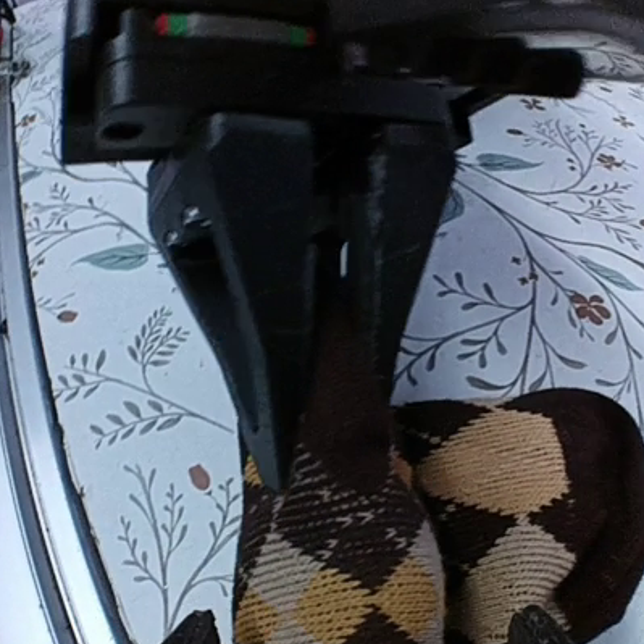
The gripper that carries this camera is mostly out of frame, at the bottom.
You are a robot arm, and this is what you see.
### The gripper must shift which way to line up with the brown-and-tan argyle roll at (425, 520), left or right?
Right.

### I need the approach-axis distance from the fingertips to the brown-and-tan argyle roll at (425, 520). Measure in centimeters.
2.1 cm.

